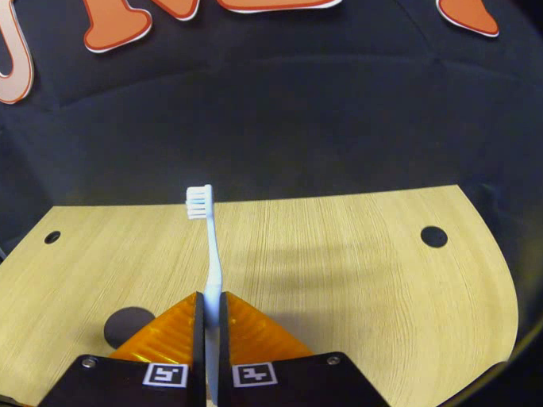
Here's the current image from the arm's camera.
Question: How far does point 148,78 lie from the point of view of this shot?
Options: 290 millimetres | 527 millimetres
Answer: 290 millimetres

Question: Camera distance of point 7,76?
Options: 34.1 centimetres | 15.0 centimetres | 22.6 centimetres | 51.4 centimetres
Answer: 22.6 centimetres

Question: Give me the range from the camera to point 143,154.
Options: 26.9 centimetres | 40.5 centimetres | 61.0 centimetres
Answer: 40.5 centimetres

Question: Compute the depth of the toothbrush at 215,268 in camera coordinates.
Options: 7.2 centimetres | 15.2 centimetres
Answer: 15.2 centimetres

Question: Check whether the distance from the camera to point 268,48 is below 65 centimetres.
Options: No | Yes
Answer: Yes

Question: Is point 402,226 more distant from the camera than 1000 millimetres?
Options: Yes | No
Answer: No

